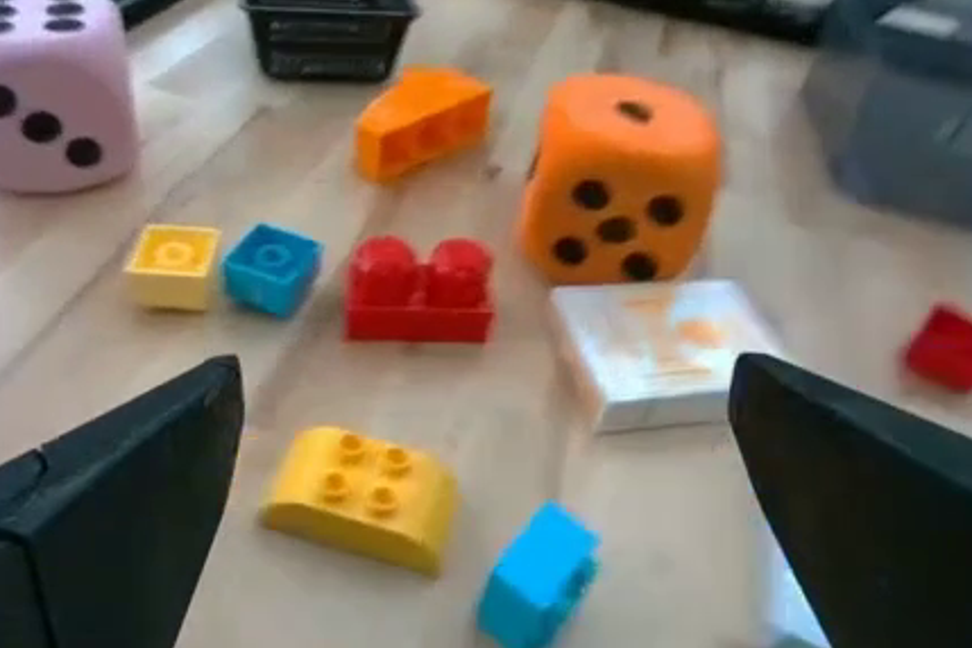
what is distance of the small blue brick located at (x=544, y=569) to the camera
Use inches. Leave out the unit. 8.4
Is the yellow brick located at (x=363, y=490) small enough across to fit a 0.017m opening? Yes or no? No.
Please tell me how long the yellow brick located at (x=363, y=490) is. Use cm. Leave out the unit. 5.9
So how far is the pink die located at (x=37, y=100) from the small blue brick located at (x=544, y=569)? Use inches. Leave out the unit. 11.4
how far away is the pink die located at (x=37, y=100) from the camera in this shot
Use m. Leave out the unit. 0.329
